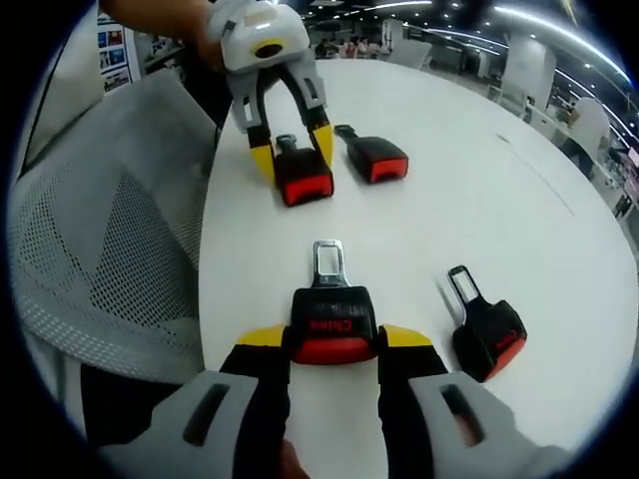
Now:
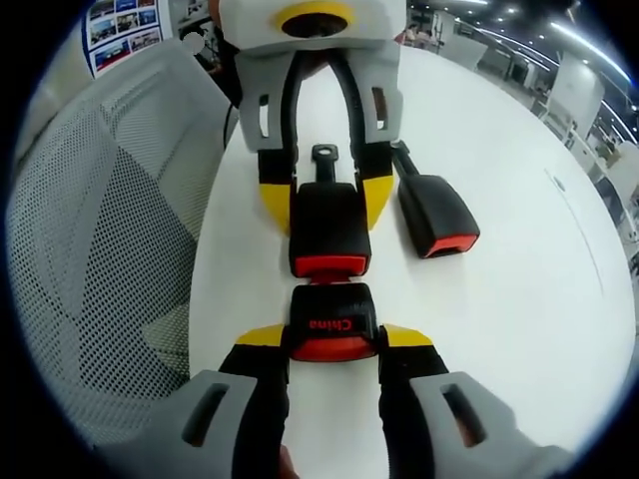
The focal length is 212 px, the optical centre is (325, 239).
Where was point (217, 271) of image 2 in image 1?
[220, 217]
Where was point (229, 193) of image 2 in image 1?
[222, 174]
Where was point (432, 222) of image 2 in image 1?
[368, 154]
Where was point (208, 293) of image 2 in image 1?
[214, 232]
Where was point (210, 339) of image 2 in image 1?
[217, 261]
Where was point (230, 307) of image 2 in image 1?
[232, 235]
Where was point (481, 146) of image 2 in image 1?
[417, 118]
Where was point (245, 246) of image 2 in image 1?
[240, 199]
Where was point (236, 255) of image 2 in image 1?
[234, 205]
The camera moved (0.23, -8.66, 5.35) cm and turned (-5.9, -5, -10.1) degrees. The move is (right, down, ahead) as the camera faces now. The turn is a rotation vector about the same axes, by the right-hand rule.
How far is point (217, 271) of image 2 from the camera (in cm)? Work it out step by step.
In image 1: (220, 217)
Lens distortion: too large to triangulate
Depth ≈ 15.2 cm
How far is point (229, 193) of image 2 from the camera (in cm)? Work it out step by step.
In image 1: (222, 174)
Lens distortion: too large to triangulate
Depth ≈ 19.6 cm
